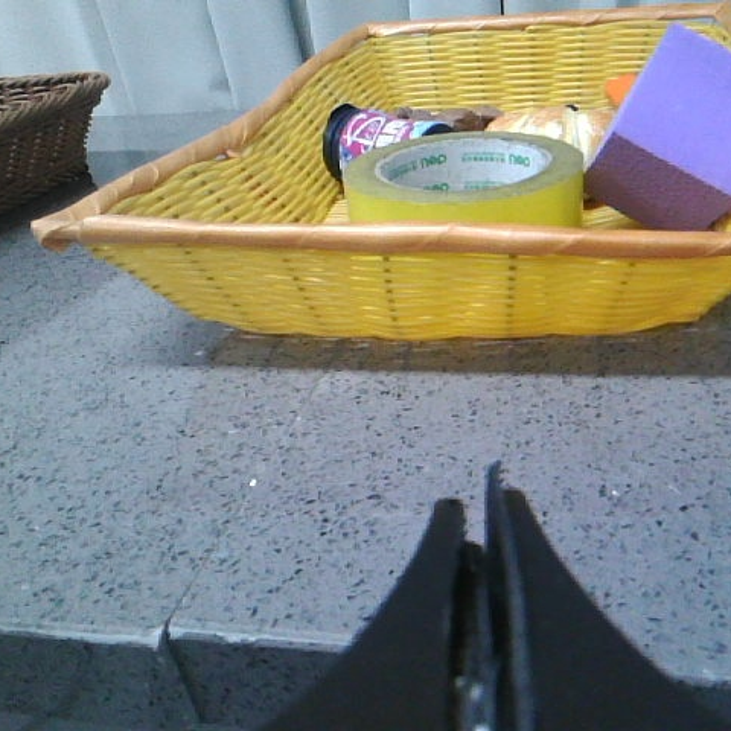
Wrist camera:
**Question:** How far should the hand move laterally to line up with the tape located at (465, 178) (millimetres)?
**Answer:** Left 6 millimetres.

